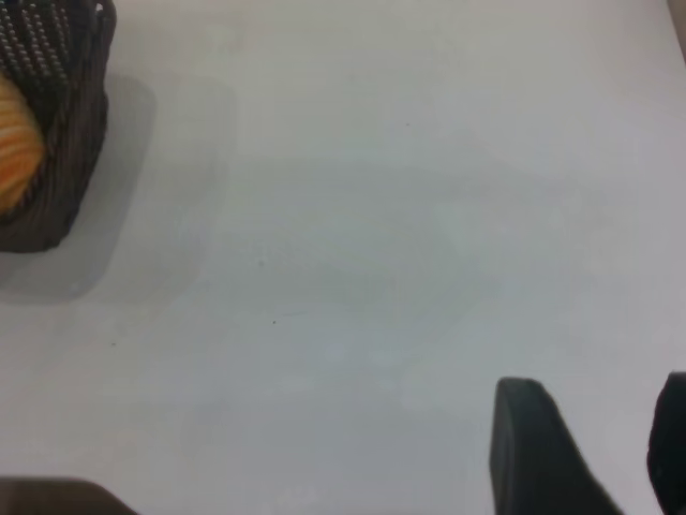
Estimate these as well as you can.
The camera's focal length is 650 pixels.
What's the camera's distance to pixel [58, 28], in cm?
46.4

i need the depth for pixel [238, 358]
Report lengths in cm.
43.0

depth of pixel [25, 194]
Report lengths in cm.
37.2

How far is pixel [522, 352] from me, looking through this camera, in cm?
43.6

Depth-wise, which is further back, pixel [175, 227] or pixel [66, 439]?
pixel [175, 227]

